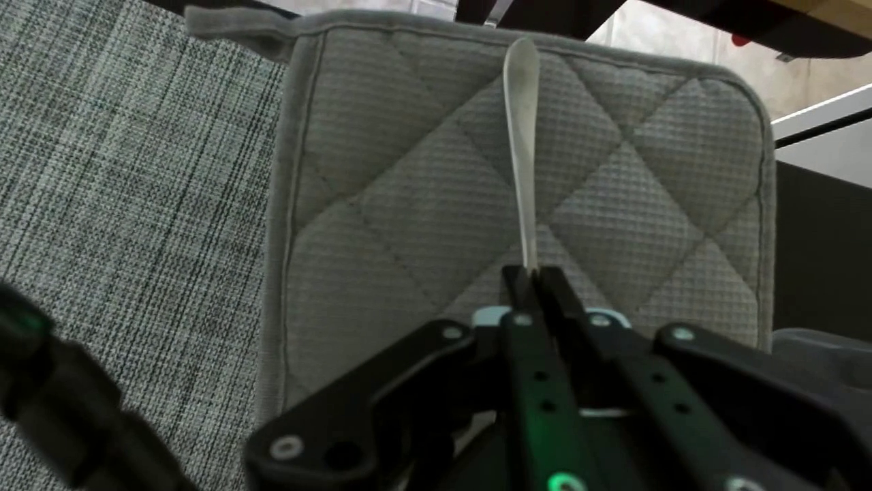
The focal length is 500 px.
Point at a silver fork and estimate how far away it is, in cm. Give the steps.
Location: (524, 116)
Opposite edges: (519, 229), (521, 37)
Span in the image = √((521 − 519)² + (229 − 37)²) = 192 px
True span ≈ 7.1 cm
Depth = focal length × true span / span in the image = 500 × 7.1 / 192 = 18.5 cm
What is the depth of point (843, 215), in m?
0.365
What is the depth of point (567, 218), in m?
0.193
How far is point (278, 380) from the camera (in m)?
0.170
